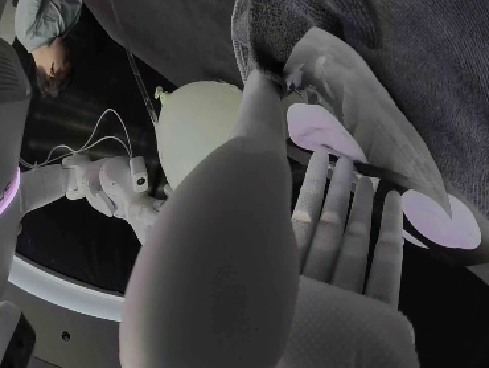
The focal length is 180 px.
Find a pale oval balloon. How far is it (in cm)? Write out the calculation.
Position in the image: (194, 119)
Edge pixels: (158, 154), (230, 86)
Size in the image = √((230 − 158)² + (154 − 86)²) = 99 px
Real size ≈ 12.0 cm
Depth = focal length × real size ÷ size in the image = 180 × 12.0 ÷ 99 = 21.8 cm
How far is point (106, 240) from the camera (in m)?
1.057
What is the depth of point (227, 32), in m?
0.135
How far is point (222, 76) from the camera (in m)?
0.240
